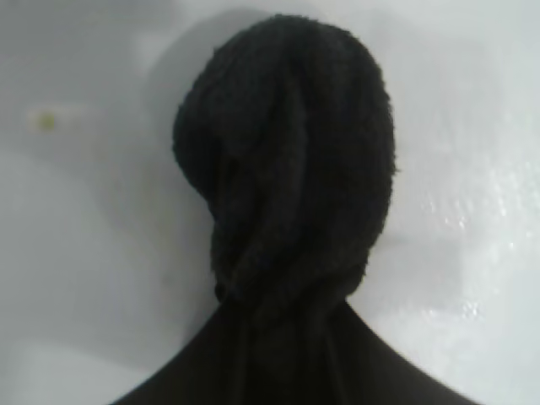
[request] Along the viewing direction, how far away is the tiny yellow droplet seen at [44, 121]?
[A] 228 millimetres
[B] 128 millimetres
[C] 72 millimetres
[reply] B
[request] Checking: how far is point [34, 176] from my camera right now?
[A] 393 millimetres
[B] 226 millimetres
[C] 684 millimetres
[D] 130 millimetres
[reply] D
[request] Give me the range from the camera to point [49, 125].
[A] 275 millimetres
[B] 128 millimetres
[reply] B
